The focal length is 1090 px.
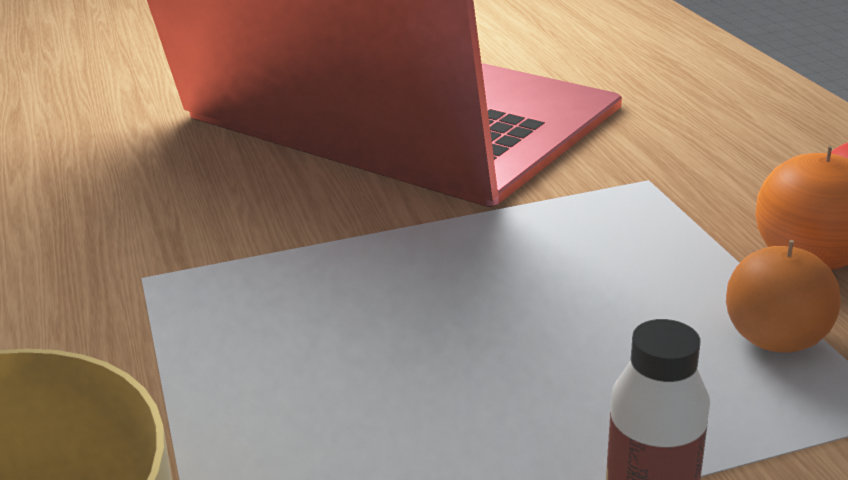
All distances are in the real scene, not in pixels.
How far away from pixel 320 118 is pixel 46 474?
394mm

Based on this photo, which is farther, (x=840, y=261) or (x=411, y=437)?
(x=840, y=261)

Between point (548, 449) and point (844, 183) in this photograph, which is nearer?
point (548, 449)

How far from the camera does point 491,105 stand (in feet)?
3.119

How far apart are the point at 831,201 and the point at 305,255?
1.154 ft

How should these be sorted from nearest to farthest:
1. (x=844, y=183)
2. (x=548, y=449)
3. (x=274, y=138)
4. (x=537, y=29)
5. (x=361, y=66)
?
1. (x=548, y=449)
2. (x=844, y=183)
3. (x=361, y=66)
4. (x=274, y=138)
5. (x=537, y=29)

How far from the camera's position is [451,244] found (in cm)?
77.5

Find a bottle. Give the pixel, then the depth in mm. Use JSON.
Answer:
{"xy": [659, 407], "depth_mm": 486}

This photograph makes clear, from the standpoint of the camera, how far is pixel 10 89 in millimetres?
1054

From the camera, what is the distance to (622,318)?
27.19 inches

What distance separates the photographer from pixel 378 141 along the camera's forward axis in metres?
0.845

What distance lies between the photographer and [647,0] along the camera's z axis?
3.977ft

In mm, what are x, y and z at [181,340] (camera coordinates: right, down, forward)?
(-153, 63, 687)

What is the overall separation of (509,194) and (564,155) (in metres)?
0.086

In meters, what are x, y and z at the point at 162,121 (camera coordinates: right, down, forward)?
(-0.234, -0.106, 0.978)

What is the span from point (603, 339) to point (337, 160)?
1.017ft

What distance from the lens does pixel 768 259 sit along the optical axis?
63.6 centimetres

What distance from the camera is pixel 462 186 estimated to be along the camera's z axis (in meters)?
0.820
